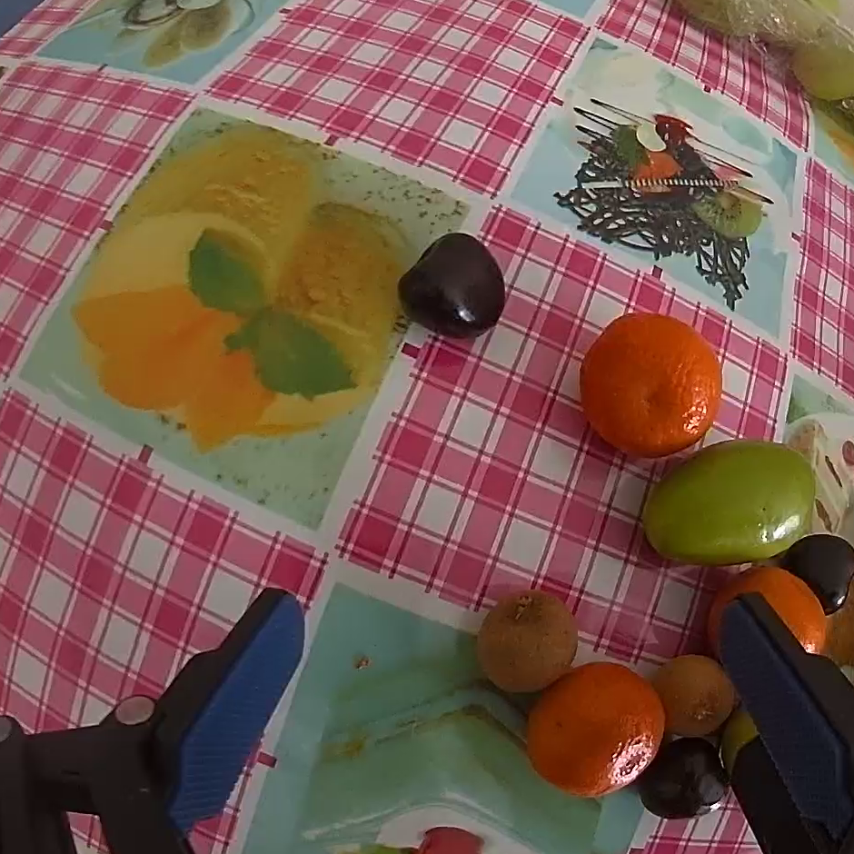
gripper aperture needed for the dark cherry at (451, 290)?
about 2.8 cm

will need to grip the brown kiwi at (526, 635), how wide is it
about 2.5 cm

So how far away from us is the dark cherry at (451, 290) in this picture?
about 14.7 cm

